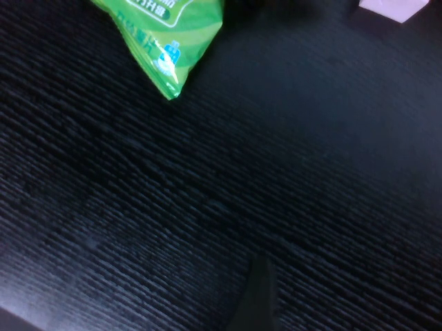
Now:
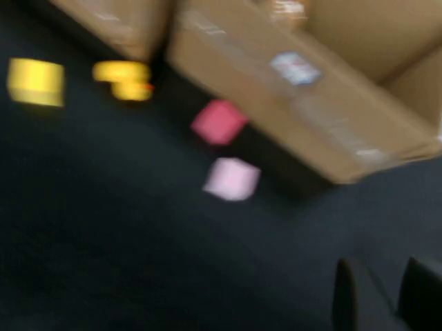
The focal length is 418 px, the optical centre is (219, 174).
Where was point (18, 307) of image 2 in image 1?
[91, 194]
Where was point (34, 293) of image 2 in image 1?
[111, 173]
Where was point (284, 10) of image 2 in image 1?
out of view
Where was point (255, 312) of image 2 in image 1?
out of view
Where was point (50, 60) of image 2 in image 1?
out of view
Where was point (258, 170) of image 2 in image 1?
out of view
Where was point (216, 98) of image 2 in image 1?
out of view
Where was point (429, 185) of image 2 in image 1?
out of view
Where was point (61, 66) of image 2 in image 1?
out of view
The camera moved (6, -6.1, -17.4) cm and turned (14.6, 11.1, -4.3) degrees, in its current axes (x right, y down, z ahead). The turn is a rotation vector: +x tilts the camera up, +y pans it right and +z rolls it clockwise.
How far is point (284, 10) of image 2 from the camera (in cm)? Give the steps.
Same point in image 1: out of view, so can't triangulate
Estimated depth ≈ 56.1 cm
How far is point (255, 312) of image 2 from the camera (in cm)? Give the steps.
Same point in image 1: out of view, so can't triangulate
Estimated depth ≈ 50.3 cm
